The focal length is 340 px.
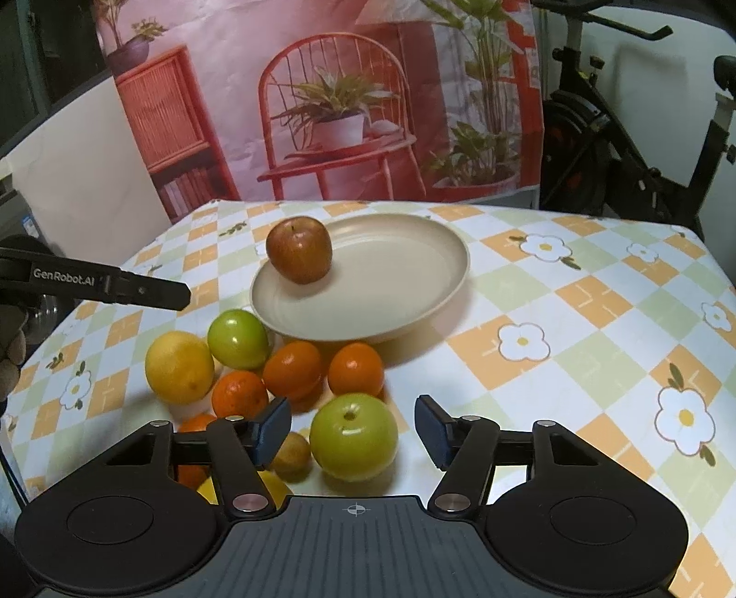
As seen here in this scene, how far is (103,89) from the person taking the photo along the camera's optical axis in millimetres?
731

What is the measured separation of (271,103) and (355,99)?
8.83 inches

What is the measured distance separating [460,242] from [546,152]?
1125 millimetres

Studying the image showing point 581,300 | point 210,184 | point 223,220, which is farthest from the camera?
point 210,184

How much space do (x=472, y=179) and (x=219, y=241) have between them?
872 mm

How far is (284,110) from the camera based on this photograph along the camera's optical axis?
2.480 feet

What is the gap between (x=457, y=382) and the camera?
21.7 cm

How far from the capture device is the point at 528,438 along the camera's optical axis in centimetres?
8.6

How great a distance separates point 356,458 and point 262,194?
89.0 centimetres

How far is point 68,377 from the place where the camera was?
31.2 cm

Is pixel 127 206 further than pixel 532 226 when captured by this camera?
Yes

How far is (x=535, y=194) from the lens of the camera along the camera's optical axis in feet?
3.63

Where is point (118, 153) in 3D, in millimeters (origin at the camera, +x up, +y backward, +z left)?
(597, -899, 827)

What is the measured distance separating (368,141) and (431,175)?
0.23m

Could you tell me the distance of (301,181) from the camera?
89.5cm

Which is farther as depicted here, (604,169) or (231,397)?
(604,169)

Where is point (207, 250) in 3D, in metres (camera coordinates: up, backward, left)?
(0.105, -0.466, 0.213)

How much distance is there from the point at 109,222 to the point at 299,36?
3.122 ft

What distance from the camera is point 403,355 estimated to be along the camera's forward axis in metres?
0.24

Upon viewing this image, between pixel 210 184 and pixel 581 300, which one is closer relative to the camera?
pixel 581 300

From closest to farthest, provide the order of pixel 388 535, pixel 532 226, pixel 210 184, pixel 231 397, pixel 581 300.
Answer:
pixel 388 535, pixel 231 397, pixel 581 300, pixel 532 226, pixel 210 184

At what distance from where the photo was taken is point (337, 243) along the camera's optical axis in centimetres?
37.0

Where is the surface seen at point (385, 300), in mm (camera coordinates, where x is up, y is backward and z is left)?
(18, -289, -28)
